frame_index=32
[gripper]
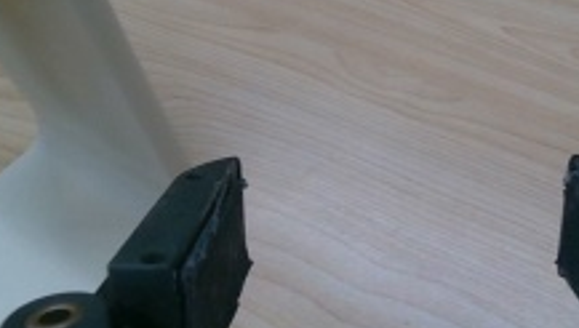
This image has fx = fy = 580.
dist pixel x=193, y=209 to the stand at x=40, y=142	23.5 centimetres
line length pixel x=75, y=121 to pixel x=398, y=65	15.9 centimetres
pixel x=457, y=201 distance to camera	24.2 centimetres
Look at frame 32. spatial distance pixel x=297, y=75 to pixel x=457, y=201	11.6 centimetres
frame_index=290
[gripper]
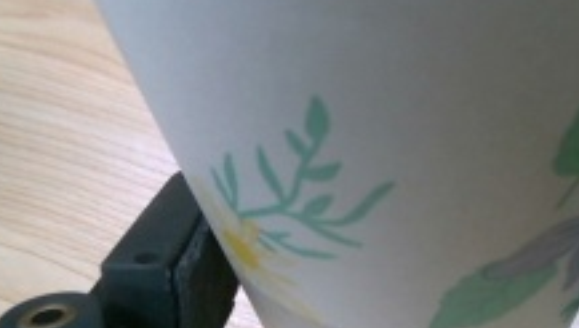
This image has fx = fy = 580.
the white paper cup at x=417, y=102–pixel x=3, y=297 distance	17.5 centimetres
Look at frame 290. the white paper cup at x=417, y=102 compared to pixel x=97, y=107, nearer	the white paper cup at x=417, y=102
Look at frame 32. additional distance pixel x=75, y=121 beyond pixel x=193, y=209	16.5 centimetres
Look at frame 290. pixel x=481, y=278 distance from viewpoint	5.6 centimetres
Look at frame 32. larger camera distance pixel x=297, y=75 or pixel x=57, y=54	pixel x=297, y=75
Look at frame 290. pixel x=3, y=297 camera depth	18.2 centimetres
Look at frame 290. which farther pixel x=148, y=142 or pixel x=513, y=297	pixel x=148, y=142
